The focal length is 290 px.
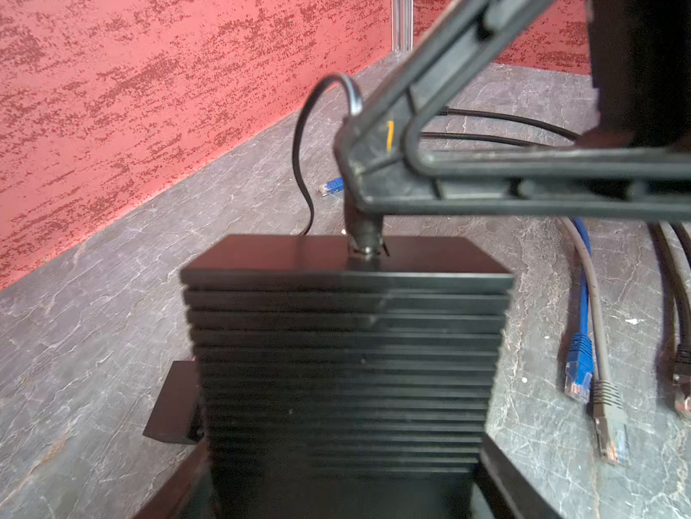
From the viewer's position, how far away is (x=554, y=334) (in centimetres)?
22.2

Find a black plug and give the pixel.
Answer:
(362, 234)

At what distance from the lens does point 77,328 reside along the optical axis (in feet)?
0.968

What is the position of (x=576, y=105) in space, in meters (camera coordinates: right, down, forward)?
(0.318, -0.198, 0.404)

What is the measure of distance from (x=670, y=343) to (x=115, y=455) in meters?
0.406

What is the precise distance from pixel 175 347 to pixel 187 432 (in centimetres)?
9.3

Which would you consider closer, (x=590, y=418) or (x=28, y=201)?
(x=590, y=418)

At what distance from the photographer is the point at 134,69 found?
369 millimetres

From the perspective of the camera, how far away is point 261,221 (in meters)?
0.356

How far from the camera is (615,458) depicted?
0.168 meters

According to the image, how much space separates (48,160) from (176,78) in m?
0.186

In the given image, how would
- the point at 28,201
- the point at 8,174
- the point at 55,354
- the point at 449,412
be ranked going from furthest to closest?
the point at 28,201, the point at 8,174, the point at 55,354, the point at 449,412

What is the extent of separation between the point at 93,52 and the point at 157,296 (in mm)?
284

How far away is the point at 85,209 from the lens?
399 millimetres

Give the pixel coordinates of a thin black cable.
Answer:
(300, 171)

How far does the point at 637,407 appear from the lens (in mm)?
187

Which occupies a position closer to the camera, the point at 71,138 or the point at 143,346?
the point at 143,346

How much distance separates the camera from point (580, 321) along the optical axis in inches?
8.52

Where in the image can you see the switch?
(342, 350)

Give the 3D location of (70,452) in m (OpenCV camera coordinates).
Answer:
(-0.211, 0.138, 0.221)
